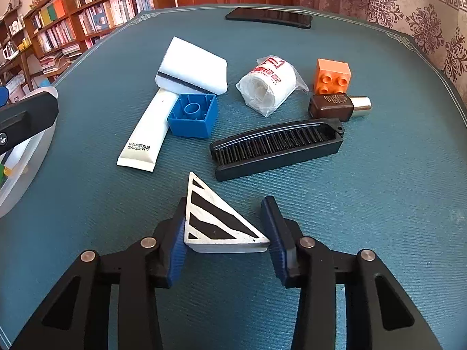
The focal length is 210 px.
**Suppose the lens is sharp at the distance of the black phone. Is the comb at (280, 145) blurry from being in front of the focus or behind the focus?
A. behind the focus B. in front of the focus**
B. in front of the focus

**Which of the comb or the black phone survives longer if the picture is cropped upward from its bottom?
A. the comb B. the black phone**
B. the black phone

